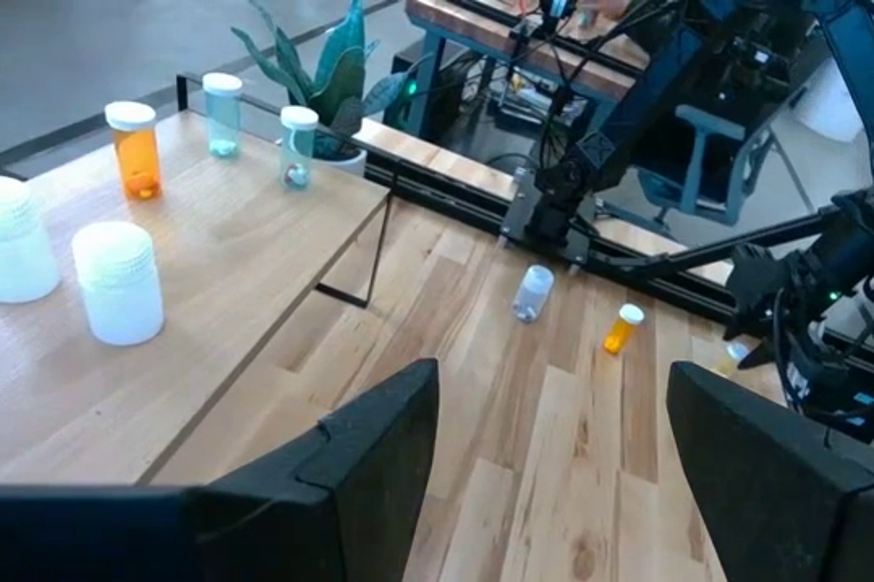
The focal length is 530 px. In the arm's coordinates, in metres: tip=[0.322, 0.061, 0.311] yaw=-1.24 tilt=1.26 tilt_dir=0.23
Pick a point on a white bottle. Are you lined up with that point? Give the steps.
White bottle: at (112, 244)
Spot straight below the gripper: below the picture
Offset right in the picture ≈ -0.183 m
Offset up in the picture ≈ 0.141 m
Picture right, in the arm's axes = (cos(yaw), sin(yaw)) = (cos(-1.24), sin(-1.24)) = (0.325, -0.946)
Picture up, in the arm's axes = (-sin(yaw), cos(yaw)) = (0.946, 0.325)
Move = offset right × picture right + offset up × picture up = -0.183 × (0.325, -0.946) + 0.141 × (0.946, 0.325) = (0.074, 0.219) m
Goal = tip + move = (0.322, 0.061) + (0.074, 0.219) = (0.396, 0.280) m
Length of the move = √(0.074² + 0.219²) = 0.231 m
Lined up (within 0.02 m)? 0.231 ≥ 0.02, so no
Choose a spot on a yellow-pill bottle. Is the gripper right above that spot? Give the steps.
Yellow-pill bottle: at (130, 115)
Spot straight below the gripper: below the picture
Offset right in the picture ≈ -0.238 m
Offset up in the picture ≈ 0.261 m
Picture right, in the arm's axes = (cos(yaw), sin(yaw)) = (cos(-1.24), sin(-1.24)) = (0.325, -0.946)
Picture up, in the arm's axes = (-sin(yaw), cos(yaw)) = (0.946, 0.325)
Move = offset right × picture right + offset up × picture up = -0.238 × (0.325, -0.946) + 0.261 × (0.946, 0.325) = (0.170, 0.310) m
Goal = tip + move = (0.322, 0.061) + (0.170, 0.310) = (0.492, 0.371) m
Length of the move = √(0.170² + 0.310²) = 0.354 m
Lined up (within 0.02 m)? 0.354 ≥ 0.02, so no
